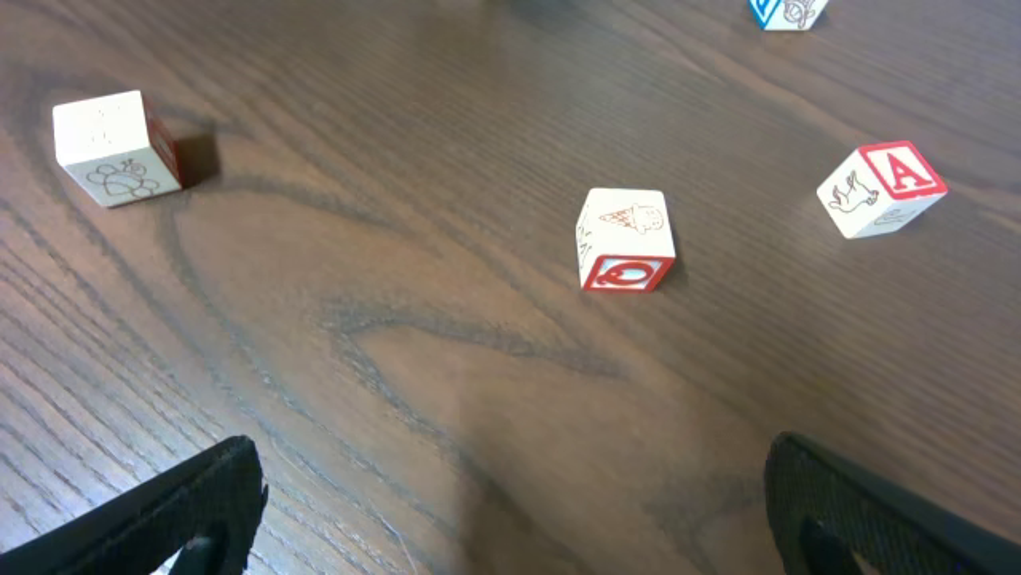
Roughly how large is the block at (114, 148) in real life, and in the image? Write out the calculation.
Actual size ~ 4.1 cm
Edges: (105, 96), (125, 201)
Apparent size = sqrt((125 - 105)**2 + (201 - 96)**2) = 107 px
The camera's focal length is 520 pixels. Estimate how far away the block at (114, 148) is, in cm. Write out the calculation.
Depth = focal length * actual size / apparent size = 520 * 4.1 / 107 = 19.9 cm
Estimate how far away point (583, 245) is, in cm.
20.8
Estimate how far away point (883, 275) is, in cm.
22.9
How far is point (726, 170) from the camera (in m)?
0.250
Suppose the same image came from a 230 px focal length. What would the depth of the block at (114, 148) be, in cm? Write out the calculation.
Depth = focal length * actual size / apparent size = 230 * 4.1 / 107 = 8.8 cm
